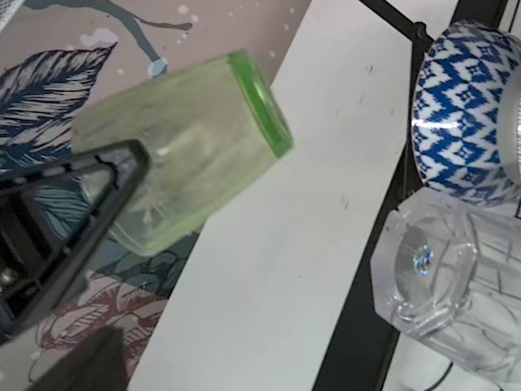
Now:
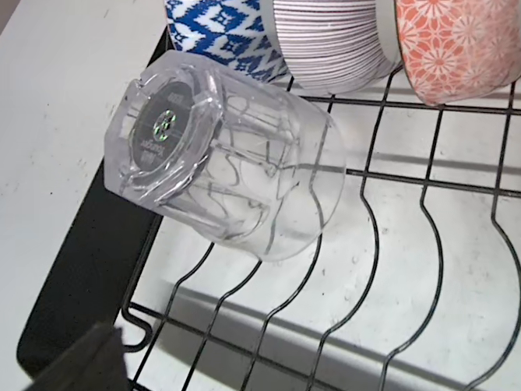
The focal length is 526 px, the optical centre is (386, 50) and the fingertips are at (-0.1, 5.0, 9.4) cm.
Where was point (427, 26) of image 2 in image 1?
out of view
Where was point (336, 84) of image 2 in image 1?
out of view
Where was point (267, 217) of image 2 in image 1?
[514, 353]
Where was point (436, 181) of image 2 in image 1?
out of view
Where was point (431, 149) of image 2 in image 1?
out of view
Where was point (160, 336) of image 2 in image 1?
out of view
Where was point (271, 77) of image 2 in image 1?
[504, 200]
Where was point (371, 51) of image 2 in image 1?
out of view
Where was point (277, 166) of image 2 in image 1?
out of view
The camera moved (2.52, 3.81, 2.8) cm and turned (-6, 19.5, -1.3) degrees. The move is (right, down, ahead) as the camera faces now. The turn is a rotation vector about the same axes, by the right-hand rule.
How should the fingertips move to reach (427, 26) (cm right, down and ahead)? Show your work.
Same point in image 1: out of view, so can't triangulate
Depth by eye ≈ 20.2 cm
Right of the camera = (x - centre x) × depth / focal length = (427 - 386) × 20.2 / 526 = 1.6 cm
Down from the camera = (y - centre y) × depth / focal length = (26 - 50) × 20.2 / 526 = -0.9 cm
Offset = (right, down, depth) - fingertips = (1.6, -0.9, 20.2) - (-0.1, 5.0, 9.4) = (1.7, -5.9, 10.8) cm
Would the fingertips close on that exact spot? no
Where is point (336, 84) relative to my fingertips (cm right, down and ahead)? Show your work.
Same point in image 1: out of view, so can't triangulate
Depth by eye ≈ 26.5 cm
Right of the camera = (x - centre x) × depth / focal length = (336 - 386) × 26.5 / 526 = -2.5 cm
Down from the camera = (y - centre y) × depth / focal length = (84 - 50) × 26.5 / 526 = 1.7 cm
Offset = (right, down, depth) - fingertips = (-2.5, 1.7, 26.5) - (-0.1, 5.0, 9.4) = (-2.4, -3.3, 17.1) cm
Would the fingertips close on that exact spot? no
